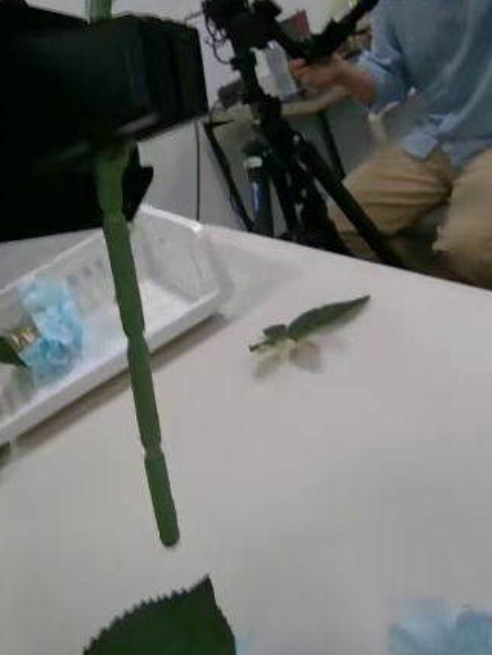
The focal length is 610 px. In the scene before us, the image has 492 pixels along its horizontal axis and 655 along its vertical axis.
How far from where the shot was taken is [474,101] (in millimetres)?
1466

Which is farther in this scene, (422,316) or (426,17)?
(426,17)

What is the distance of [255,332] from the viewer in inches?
28.50

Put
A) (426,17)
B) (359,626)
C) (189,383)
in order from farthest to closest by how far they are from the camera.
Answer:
(426,17)
(189,383)
(359,626)

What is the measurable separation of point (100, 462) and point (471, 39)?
1306 mm

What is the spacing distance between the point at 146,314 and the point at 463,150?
3.396 ft

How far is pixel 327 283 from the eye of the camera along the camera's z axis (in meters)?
0.757

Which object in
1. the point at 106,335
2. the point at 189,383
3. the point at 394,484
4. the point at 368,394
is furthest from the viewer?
the point at 106,335

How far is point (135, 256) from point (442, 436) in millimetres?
633

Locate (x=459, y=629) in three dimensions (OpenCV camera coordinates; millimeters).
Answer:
(88, 125, 254)

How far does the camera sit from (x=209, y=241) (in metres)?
0.778

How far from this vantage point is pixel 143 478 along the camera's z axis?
22.53 inches

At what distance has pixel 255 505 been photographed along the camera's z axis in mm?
488

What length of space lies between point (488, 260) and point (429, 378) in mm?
852

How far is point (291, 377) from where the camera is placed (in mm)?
620

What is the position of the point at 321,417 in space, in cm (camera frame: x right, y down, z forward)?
(6.7, 8.1, 55.1)

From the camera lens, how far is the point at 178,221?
2.664 ft

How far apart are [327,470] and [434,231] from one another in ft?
3.824

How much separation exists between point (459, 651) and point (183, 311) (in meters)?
0.549

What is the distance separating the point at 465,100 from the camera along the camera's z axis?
1.496 meters

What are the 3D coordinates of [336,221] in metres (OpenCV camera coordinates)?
(0.209, -0.248, 1.407)

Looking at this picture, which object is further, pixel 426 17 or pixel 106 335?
pixel 426 17

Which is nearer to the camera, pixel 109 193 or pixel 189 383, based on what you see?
pixel 109 193
